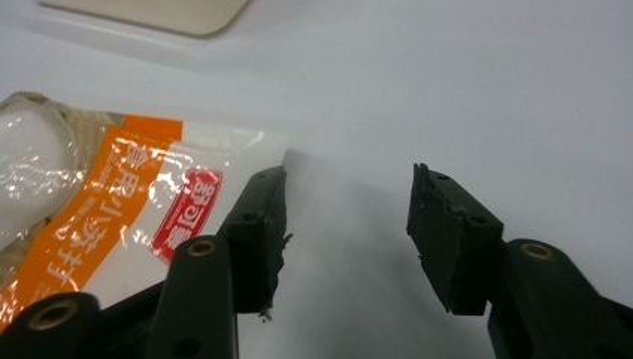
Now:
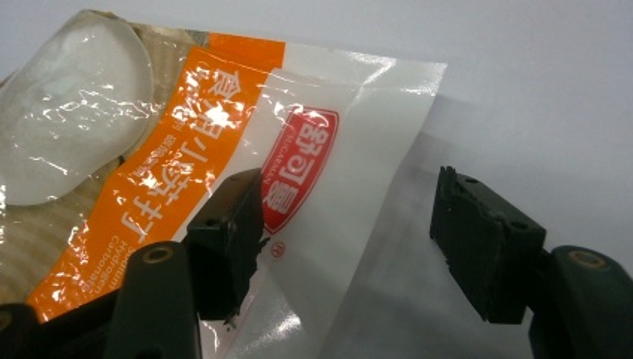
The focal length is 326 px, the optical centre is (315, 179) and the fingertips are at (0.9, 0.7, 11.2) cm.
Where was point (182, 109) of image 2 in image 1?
[102, 176]
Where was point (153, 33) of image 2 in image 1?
[77, 116]
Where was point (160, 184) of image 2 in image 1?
[81, 237]
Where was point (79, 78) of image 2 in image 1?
[11, 154]
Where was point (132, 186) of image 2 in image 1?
[57, 240]
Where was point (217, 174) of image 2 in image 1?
[129, 225]
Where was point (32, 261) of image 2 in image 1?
out of view
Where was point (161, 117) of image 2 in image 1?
[84, 183]
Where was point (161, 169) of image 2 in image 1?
[83, 225]
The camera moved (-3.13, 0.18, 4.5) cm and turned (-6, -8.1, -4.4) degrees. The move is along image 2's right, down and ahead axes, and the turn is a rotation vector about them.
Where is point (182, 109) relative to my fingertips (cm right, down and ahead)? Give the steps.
Same point in image 1: (102, 176)
Lens distortion: small, but the parallax is too slight for a reliable depth
Depth by eye ≈ 14.8 cm
Right of the camera = (x - centre x) · depth / focal length = (182 - 315) · 14.8 / 326 = -6.0 cm
Down from the camera = (y - centre y) · depth / focal length = (109 - 179) · 14.8 / 326 = -3.2 cm
Offset = (right, down, depth) - fingertips = (-6.0, -3.2, 14.8) - (0.9, 0.7, 11.2) = (-6.9, -3.9, 3.6) cm
Between the fingers? no
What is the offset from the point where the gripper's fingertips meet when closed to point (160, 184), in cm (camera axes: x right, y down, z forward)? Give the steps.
Same point in image 1: (81, 237)
Lens distortion: small, but the parallax is too slight for a reliable depth
Depth by eye ≈ 13.5 cm
Right of the camera = (x - centre x) · depth / focal length = (160 - 315) · 13.5 / 326 = -6.4 cm
Down from the camera = (y - centre y) · depth / focal length = (184 - 179) · 13.5 / 326 = 0.2 cm
Offset = (right, down, depth) - fingertips = (-6.4, 0.2, 13.5) - (0.9, 0.7, 11.2) = (-7.3, -0.5, 2.3) cm
Between the fingers? no
